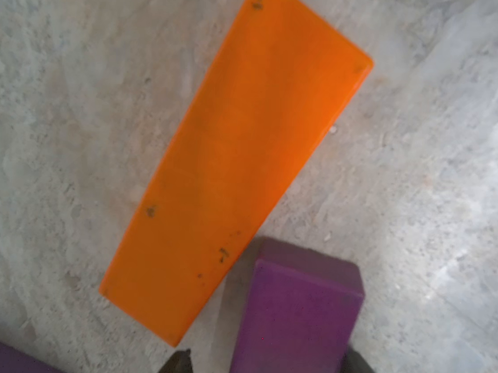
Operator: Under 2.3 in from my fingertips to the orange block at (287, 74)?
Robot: no
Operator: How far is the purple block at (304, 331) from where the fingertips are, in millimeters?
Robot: 27 mm
